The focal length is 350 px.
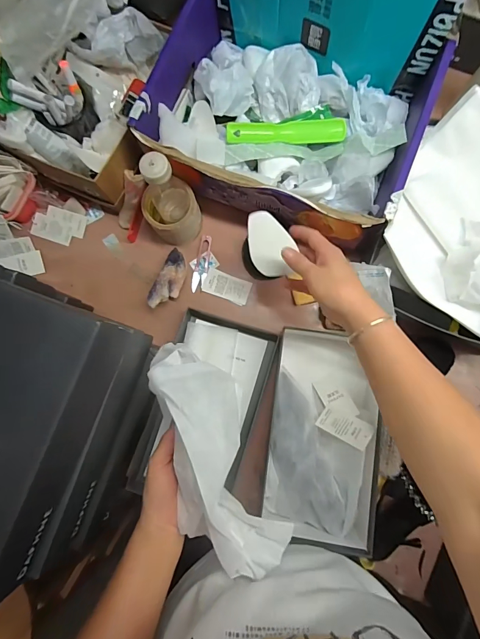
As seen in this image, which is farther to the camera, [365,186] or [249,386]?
[249,386]

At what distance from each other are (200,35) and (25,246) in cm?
48.3

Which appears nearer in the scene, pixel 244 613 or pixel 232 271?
pixel 244 613

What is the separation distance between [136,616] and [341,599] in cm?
20.0

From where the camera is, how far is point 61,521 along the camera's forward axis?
0.424 m

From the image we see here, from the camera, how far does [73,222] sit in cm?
65.1

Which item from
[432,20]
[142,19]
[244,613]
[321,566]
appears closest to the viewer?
[244,613]

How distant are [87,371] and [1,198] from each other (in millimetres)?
425

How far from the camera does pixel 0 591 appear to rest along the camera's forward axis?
346 mm

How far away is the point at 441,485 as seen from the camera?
290 millimetres

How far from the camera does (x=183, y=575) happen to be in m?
0.480

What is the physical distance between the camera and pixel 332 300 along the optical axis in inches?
15.32

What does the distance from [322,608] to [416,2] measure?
2.285 feet

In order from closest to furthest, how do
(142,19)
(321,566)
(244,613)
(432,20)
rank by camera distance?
(244,613) < (321,566) < (432,20) < (142,19)

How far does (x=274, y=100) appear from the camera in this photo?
58.6 cm

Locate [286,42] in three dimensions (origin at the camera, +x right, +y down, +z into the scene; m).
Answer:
(0.080, -0.469, 0.580)

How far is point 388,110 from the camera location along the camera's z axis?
55.9 cm

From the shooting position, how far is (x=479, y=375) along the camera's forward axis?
1.876 feet

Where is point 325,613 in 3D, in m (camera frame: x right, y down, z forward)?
(0.074, 0.253, 0.303)

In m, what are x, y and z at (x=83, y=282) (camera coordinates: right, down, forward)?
(-0.290, -0.070, 0.651)

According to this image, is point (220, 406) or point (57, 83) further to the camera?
point (57, 83)

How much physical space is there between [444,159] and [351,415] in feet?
1.406

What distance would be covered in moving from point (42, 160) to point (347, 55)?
1.725ft
